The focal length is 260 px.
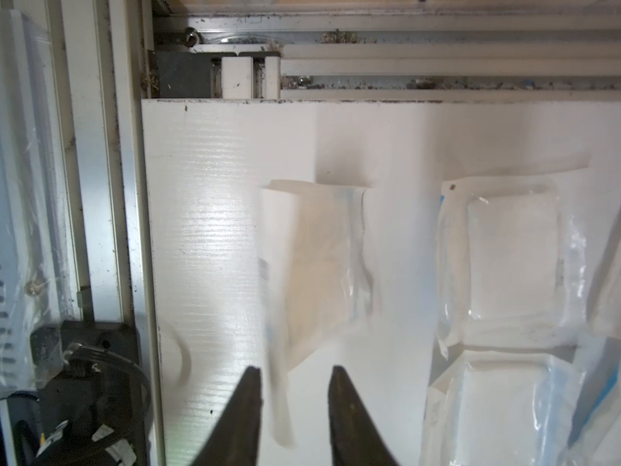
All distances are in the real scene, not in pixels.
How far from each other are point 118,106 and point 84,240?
0.286 ft

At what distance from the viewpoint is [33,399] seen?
0.158 m

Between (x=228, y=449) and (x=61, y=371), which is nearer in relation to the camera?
(x=228, y=449)

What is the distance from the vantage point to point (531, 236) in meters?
0.175

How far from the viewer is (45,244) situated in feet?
0.540

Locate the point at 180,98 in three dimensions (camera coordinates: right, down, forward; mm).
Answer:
(-83, -80, 160)

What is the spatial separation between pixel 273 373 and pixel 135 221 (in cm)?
13.9

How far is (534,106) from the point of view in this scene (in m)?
0.166

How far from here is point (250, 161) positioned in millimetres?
168

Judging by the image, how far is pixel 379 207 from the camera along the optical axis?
6.83 inches

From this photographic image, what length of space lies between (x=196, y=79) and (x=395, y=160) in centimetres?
14.3

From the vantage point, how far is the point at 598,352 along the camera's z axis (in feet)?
0.622

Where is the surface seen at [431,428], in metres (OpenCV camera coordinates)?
(0.089, 0.135, 0.198)

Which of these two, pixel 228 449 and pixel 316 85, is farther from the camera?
pixel 316 85

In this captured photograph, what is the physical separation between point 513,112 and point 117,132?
25.0cm

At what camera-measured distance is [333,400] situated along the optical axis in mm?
98
